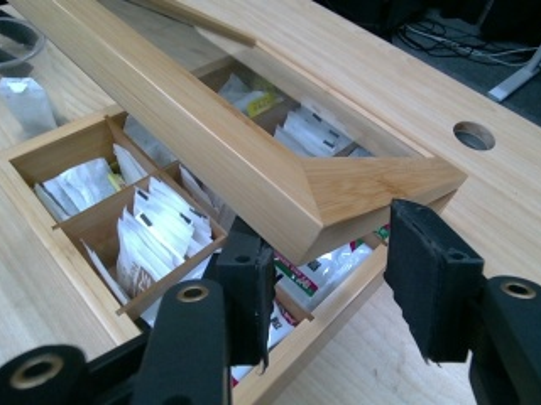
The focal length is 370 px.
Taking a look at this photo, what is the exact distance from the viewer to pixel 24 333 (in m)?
0.258

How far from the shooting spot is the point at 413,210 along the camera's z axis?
0.293ft

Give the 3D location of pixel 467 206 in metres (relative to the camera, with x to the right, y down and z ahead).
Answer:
(0.192, 0.004, 0.343)

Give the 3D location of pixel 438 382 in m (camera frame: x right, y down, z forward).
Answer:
(0.118, 0.126, 0.246)

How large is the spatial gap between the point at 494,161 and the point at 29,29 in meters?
0.460

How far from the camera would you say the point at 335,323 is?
234 mm

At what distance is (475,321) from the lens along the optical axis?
67 mm

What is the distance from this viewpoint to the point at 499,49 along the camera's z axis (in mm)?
1847

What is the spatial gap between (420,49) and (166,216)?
77.39 inches

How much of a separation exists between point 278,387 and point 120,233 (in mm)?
130

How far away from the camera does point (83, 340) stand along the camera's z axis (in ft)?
0.839

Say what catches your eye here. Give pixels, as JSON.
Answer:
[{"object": "half-raised lid", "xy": [222, 159]}]

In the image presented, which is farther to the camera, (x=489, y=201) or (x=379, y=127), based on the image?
(x=489, y=201)

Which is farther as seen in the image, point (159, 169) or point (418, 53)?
point (418, 53)

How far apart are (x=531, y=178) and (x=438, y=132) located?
10.9 centimetres

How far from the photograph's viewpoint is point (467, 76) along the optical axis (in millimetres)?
1716

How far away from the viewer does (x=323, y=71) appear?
1.521 ft
